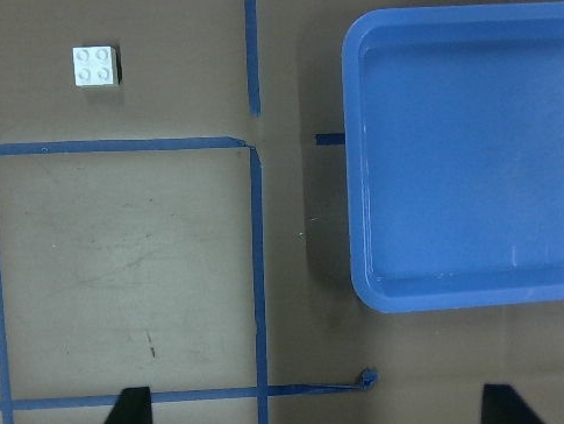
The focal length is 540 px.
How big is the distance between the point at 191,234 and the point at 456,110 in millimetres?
273

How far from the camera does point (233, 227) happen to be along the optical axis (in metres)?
0.50

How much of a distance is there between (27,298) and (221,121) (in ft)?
0.80

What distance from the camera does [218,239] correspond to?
50.5 centimetres

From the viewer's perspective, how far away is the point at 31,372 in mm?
510

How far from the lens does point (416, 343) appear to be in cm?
53.1

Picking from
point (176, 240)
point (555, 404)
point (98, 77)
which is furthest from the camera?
point (555, 404)

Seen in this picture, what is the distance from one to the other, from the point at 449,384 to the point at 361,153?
0.25 metres

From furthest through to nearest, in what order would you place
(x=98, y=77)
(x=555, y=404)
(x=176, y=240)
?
1. (x=555, y=404)
2. (x=176, y=240)
3. (x=98, y=77)

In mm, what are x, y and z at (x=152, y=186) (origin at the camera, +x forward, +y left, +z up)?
(494, 119, 23)

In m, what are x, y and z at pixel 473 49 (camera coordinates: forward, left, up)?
(0.495, -0.177, 0.150)

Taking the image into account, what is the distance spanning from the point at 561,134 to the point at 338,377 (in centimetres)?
31.5

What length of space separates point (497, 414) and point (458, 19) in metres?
0.40

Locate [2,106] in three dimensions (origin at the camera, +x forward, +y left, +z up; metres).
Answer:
(0.476, 0.249, 0.094)

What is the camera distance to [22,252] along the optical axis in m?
0.49

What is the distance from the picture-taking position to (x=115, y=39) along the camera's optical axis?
47.5 cm

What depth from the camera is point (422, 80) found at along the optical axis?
19.51 inches

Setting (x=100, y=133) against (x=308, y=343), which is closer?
(x=100, y=133)

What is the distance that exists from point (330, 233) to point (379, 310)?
0.272 feet

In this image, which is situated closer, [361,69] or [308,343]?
[361,69]

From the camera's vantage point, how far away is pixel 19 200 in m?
0.49

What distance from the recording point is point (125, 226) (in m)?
0.50
